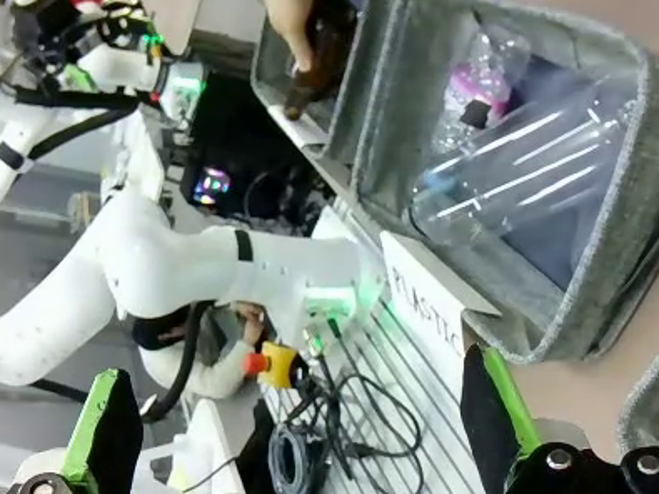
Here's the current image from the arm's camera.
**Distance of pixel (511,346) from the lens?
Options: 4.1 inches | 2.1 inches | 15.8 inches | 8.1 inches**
15.8 inches

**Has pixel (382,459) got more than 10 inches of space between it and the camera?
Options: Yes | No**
Yes

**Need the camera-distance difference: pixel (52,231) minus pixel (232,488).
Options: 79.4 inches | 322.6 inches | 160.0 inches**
160.0 inches

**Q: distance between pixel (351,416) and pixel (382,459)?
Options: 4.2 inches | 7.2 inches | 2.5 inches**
4.2 inches

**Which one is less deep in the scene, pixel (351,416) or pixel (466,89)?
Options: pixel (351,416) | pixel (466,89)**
pixel (466,89)

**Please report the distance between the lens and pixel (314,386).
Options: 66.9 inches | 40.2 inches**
40.2 inches

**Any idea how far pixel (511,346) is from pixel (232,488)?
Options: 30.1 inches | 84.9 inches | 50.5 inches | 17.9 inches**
30.1 inches

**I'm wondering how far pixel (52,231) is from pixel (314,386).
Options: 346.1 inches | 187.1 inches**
187.1 inches

